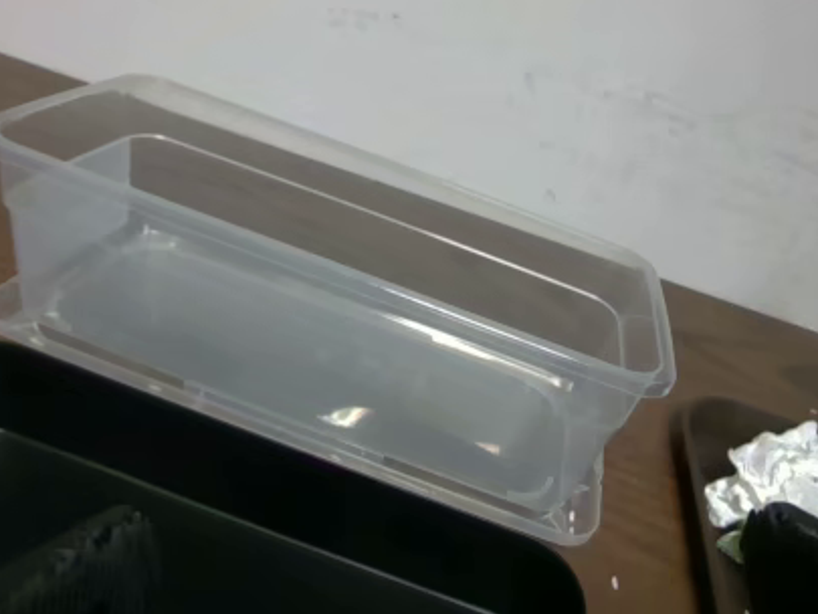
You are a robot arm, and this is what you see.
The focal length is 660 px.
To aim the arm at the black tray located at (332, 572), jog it 1.8 in to the left and 5.7 in down.
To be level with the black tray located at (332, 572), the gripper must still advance 4.9 in.
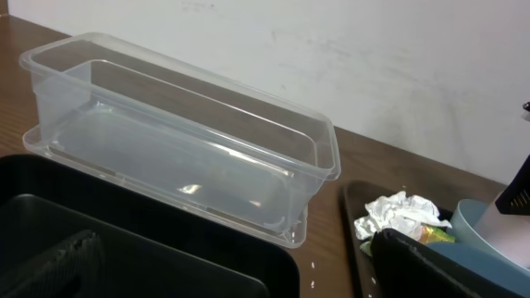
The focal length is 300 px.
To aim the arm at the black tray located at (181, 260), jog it 1.9 in to the left and 5.7 in down.
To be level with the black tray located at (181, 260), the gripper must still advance 4.9 in.
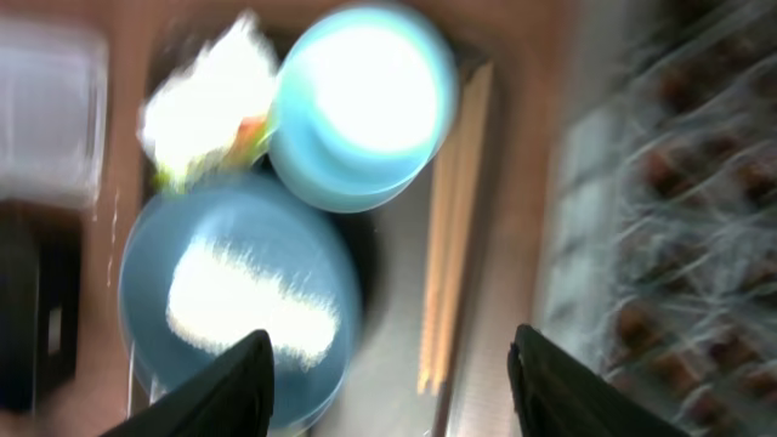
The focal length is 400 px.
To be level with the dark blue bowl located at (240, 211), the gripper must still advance 9.1 in.
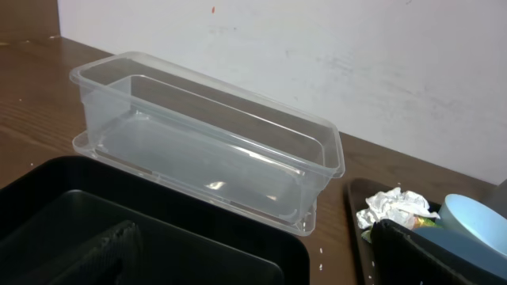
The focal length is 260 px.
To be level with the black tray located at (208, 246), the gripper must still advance 4.9 in.
